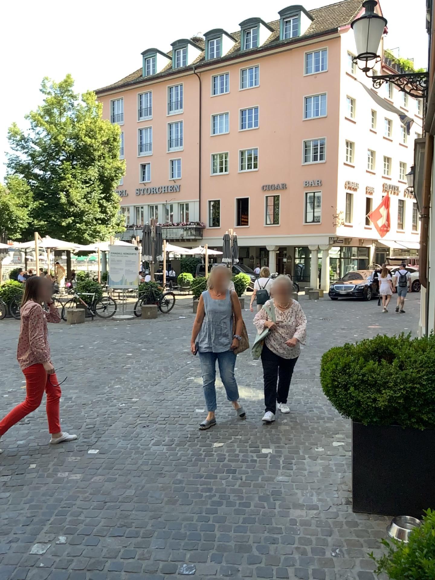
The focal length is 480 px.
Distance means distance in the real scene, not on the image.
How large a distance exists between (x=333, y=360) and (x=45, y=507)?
2205 millimetres

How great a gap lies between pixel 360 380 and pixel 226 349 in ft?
6.37

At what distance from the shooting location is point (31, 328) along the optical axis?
4336 mm

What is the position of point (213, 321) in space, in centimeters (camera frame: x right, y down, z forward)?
(-5, 33, 484)

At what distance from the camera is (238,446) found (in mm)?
4344

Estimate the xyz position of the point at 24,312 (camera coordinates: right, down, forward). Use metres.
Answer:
(-1.73, 0.22, 4.32)

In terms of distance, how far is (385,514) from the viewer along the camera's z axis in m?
3.09

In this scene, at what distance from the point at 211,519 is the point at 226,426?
5.88 feet

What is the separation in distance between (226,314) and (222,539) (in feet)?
7.54

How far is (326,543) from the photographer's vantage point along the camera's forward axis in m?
2.80

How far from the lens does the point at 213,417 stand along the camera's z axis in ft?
15.7

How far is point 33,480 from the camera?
369cm

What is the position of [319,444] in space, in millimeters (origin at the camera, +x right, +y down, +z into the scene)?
(913, 1407, 4371)

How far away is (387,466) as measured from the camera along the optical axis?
312 centimetres

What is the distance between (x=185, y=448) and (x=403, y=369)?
6.98 feet

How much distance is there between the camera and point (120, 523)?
3.06 m

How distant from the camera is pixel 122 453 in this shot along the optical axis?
4.20 metres
